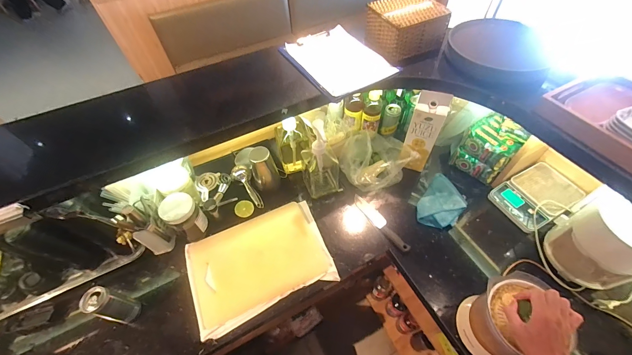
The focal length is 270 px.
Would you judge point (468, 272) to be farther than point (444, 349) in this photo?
No

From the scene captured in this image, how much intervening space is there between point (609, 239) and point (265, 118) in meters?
0.794

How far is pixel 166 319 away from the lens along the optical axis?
0.680 metres

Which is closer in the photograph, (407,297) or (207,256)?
(207,256)

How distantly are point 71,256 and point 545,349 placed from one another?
1.067m

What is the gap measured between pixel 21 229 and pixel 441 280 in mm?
1000

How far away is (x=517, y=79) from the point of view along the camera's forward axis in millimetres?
600

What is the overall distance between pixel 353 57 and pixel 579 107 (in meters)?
0.540

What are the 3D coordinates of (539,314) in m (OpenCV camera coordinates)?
(0.394, 0.242, 0.472)

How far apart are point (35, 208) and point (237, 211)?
435 mm

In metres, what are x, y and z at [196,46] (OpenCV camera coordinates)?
(-0.841, -0.924, 1.887)

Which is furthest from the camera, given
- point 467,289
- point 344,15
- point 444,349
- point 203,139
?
point 344,15

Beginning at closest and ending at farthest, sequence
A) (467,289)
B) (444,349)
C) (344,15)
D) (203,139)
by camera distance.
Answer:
(203,139)
(467,289)
(444,349)
(344,15)

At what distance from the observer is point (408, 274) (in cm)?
73.0

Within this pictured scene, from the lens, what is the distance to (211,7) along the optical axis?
1.779 metres

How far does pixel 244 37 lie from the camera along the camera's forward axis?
78.28 inches

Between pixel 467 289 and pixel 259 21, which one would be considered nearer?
pixel 467 289

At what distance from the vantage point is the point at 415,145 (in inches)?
32.85

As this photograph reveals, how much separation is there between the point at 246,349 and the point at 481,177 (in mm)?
951

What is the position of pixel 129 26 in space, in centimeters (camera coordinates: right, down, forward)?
(-111.6, -90.0, 160.1)

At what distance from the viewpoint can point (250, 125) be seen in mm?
664

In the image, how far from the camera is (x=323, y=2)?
1892mm

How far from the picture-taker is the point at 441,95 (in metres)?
0.720
